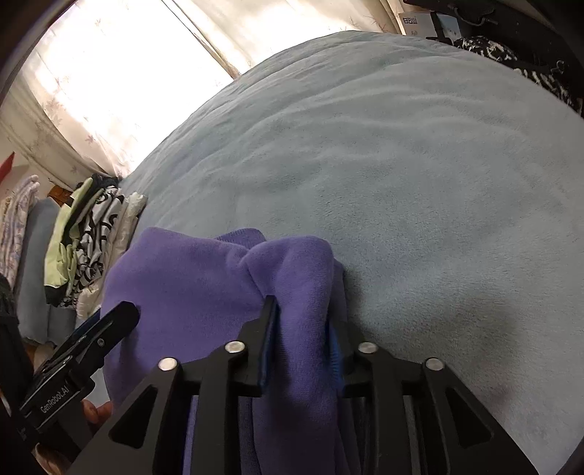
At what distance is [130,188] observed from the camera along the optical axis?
102.0cm

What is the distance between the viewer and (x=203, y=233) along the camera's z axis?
0.40 m

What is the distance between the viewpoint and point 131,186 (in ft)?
3.32

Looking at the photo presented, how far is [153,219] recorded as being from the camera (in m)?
0.56

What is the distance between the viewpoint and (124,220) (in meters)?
0.55

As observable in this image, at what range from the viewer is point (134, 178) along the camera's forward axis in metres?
1.06
